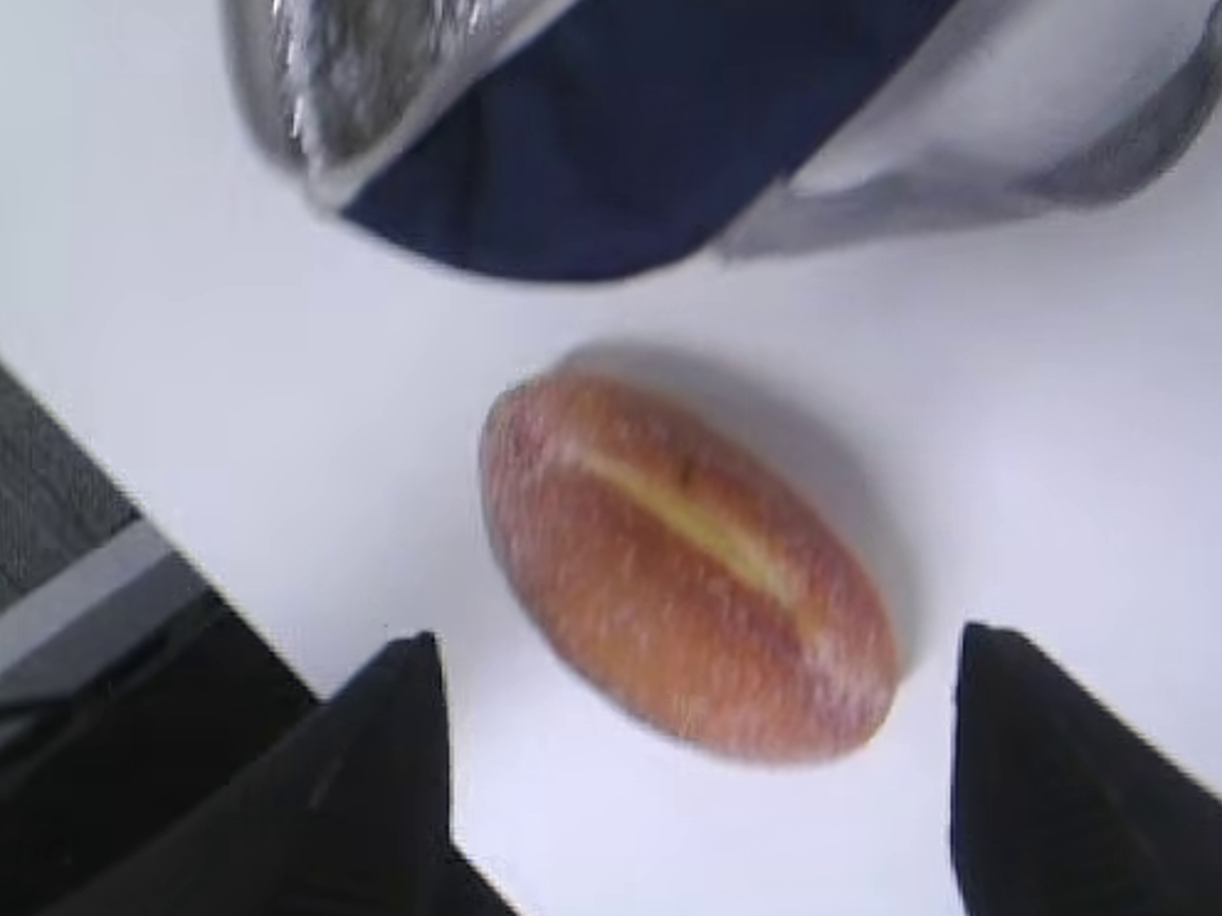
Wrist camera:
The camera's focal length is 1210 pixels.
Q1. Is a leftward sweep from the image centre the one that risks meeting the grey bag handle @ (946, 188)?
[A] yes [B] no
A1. B

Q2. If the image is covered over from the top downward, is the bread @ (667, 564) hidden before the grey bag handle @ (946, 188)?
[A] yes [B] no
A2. B

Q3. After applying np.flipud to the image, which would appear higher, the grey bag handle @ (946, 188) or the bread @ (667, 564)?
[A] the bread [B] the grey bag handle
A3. A

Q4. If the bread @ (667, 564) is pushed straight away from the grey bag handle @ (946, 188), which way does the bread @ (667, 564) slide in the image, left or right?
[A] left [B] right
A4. A

